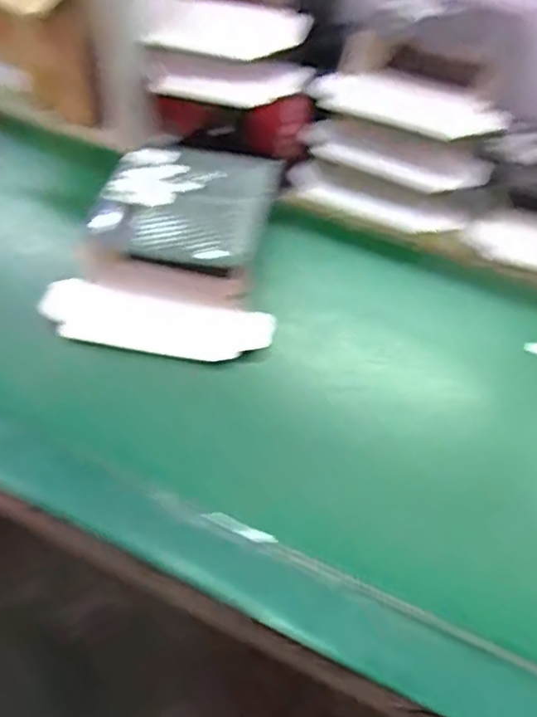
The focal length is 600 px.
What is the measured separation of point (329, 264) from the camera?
0.61m

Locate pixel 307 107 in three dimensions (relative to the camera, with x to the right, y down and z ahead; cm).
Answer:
(4.5, -29.7, 73.4)

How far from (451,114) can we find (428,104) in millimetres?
30

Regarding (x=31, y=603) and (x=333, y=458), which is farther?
(x=31, y=603)

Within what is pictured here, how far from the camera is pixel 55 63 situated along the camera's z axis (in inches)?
32.46

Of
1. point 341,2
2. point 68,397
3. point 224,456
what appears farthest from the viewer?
point 341,2

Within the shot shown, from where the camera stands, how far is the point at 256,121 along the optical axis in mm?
766

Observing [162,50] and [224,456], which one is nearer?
[224,456]

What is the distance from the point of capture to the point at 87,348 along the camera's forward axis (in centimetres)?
54.9

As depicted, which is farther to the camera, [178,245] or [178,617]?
[178,617]

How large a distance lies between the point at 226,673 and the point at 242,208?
79.4 centimetres

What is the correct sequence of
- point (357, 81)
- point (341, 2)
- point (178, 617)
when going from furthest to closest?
point (178, 617)
point (341, 2)
point (357, 81)

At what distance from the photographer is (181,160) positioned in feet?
2.18

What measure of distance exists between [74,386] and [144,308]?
0.10m

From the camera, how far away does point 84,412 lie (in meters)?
0.54

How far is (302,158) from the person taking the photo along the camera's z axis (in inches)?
31.11

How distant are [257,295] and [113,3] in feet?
1.51

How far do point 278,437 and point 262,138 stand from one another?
15.44 inches

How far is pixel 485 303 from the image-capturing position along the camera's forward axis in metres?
0.62

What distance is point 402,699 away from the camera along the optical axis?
0.38 metres

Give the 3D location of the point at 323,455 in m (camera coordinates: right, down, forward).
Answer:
(0.058, 0.102, 0.628)

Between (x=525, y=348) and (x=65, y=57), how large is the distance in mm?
693

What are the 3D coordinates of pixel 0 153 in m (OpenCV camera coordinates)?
(-0.343, -0.260, 0.773)
